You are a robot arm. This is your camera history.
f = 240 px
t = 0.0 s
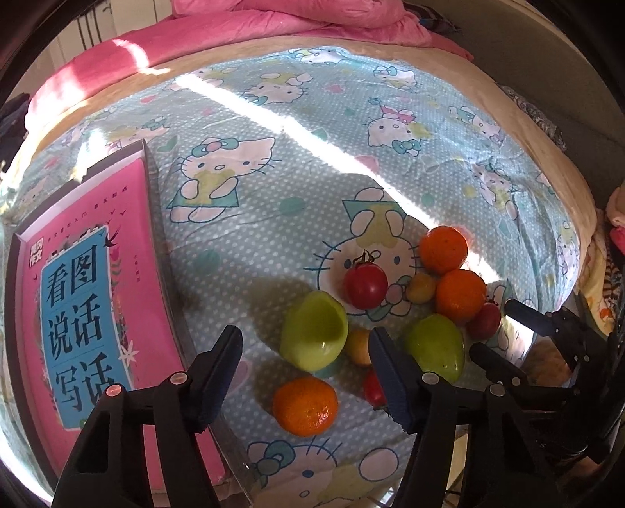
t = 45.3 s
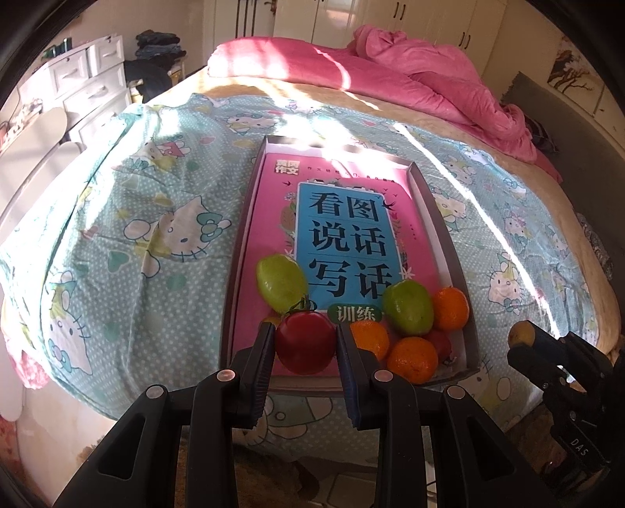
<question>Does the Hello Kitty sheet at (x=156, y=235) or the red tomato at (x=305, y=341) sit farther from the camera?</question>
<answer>the Hello Kitty sheet</answer>
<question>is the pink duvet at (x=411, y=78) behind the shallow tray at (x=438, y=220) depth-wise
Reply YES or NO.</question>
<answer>YES</answer>
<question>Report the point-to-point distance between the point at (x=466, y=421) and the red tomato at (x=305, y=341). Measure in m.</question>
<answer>0.08 m</answer>
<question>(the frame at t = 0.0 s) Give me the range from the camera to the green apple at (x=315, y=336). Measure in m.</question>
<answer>0.13 m</answer>
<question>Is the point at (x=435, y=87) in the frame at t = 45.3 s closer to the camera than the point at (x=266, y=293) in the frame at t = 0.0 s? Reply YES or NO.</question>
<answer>NO</answer>
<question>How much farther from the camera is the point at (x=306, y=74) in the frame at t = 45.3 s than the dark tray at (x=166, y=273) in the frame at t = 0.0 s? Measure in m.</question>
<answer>0.42 m</answer>
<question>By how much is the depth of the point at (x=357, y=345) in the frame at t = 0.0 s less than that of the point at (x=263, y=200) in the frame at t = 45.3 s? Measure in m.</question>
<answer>0.12 m</answer>
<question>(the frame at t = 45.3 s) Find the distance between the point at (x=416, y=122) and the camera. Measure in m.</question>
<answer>0.52 m</answer>
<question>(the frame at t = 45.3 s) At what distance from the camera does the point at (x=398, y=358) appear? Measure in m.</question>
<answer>0.17 m</answer>
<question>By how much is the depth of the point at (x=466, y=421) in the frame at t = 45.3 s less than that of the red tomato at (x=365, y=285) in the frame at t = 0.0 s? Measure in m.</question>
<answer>0.10 m</answer>
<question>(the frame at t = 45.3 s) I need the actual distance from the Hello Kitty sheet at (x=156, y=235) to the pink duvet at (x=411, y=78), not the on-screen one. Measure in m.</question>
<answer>0.94 m</answer>
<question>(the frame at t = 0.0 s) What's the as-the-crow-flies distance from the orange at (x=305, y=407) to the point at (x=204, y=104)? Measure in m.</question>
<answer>0.35 m</answer>
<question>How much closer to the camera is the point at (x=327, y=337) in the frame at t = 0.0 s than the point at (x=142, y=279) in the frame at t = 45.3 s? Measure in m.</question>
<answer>0.05 m</answer>
